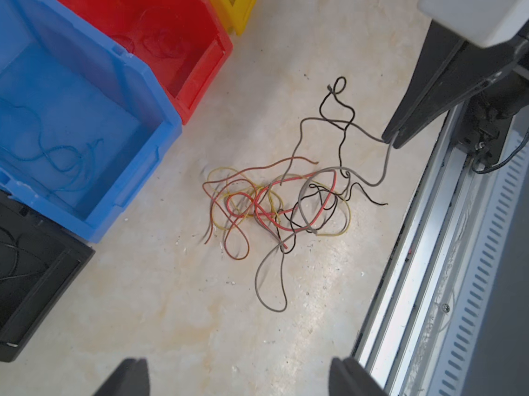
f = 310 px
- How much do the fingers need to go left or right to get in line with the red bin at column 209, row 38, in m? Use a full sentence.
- Measured left/right from the fingertips, the red bin at column 209, row 38 sits 0.025 m left.
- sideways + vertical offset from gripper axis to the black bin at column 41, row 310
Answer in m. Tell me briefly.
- It's 0.183 m left and 0.146 m down.
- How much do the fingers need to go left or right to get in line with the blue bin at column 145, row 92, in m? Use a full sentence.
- Measured left/right from the fingertips, the blue bin at column 145, row 92 sits 0.081 m left.
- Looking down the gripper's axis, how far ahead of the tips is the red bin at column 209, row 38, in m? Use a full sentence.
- For the fingertips to be even with the red bin at column 209, row 38, the arm must advance 0.361 m.
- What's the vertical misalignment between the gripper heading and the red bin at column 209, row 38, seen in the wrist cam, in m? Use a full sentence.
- From the hand camera's perspective, the red bin at column 209, row 38 is offset from the gripper centerline by 0.069 m up.
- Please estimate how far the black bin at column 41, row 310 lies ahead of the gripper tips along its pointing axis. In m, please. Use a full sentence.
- For the fingertips to be even with the black bin at column 41, row 310, the arm must advance 0.158 m.
